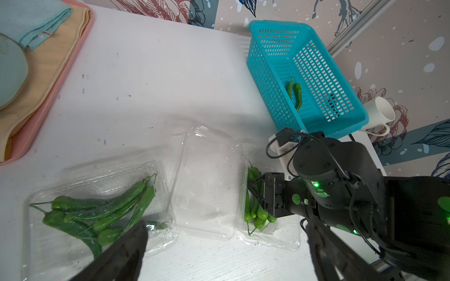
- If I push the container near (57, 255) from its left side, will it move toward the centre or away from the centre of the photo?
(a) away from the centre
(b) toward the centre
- (b) toward the centre
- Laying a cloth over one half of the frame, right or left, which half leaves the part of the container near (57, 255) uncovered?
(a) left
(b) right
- (b) right
